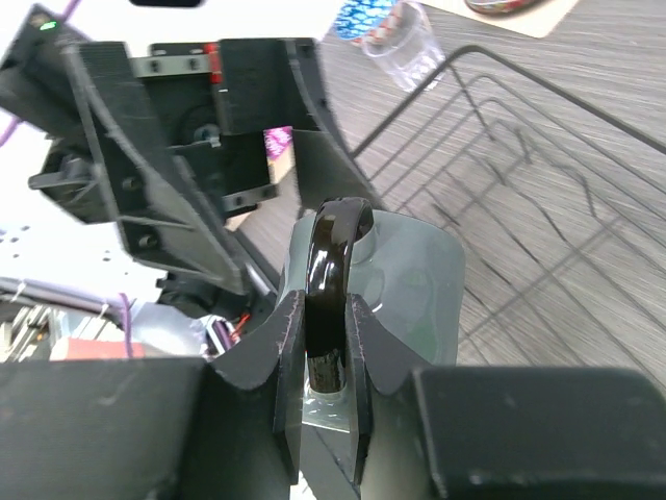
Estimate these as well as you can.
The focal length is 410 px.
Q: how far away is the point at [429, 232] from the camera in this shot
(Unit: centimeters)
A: 18.0 centimeters.
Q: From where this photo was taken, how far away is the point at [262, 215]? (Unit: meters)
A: 0.682 meters.
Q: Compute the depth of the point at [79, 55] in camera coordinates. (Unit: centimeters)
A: 16.6 centimeters.
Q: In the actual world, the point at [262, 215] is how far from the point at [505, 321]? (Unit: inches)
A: 16.9 inches.
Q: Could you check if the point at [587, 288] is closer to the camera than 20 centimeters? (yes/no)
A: No.
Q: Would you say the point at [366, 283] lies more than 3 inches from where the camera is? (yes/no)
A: Yes.
